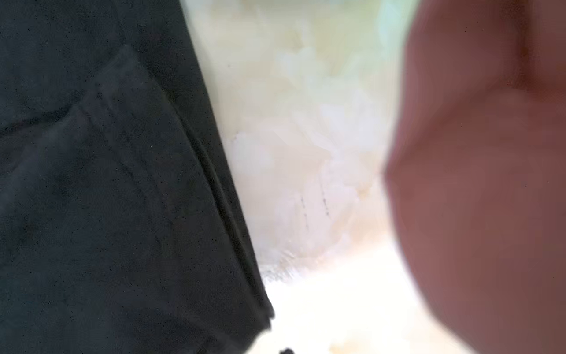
**Depth reading at the point at column 264, row 51?**
Approx. 123 millimeters

**I want to know how far the point at column 356, row 221 is from the point at column 80, row 233.**
Approx. 116 millimeters

**What's the depth to the point at column 427, row 330?**
Approx. 161 millimeters

**For this image, determine the depth of the point at column 129, row 34.**
Approx. 105 millimeters

